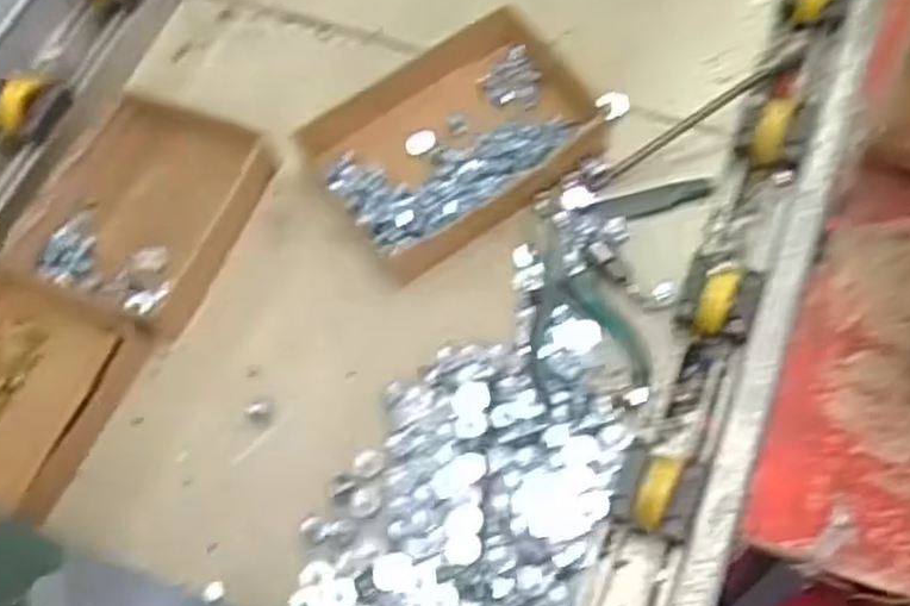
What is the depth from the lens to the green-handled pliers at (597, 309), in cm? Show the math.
Edges: (549, 202), (646, 387)
Physical span across the line of sight ≈ 15.1 cm
Span in pixels = √((646 - 549)² + (387 - 202)²) = 209 px
Focal length ≈ 930 px
Distance = focal length × physical span / span in pixels = 930 × 15.1 / 209 = 67.2 cm
